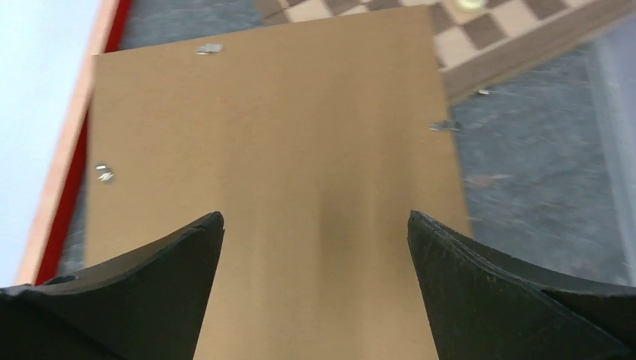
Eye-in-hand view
(1) Tell me how far into the scene the spot at pixel <448, 216> sits, measured from the camera.
Solution: Maybe 239 mm.
(2) What distance separates the spot at pixel <202, 208> from the camera?
Solution: Close to 257 mm.
(3) What is the depth value of the spot at pixel <76, 96>?
Solution: I'd estimate 290 mm.
(4) What distance is there between the spot at pixel <76, 96> and the spot at pixel <448, 216>?
Solution: Just about 334 mm.
(5) Give me the depth of the spot at pixel <202, 104>.
Solution: It's about 274 mm away.
(6) What's the z-distance of the spot at pixel <569, 22> from the camera?
Solution: That's 277 mm.
(7) What's the depth of the spot at pixel <115, 247> in this frame?
Solution: Maybe 257 mm.
(8) depth from camera for the spot at pixel <442, 97>
Solution: Maybe 256 mm.
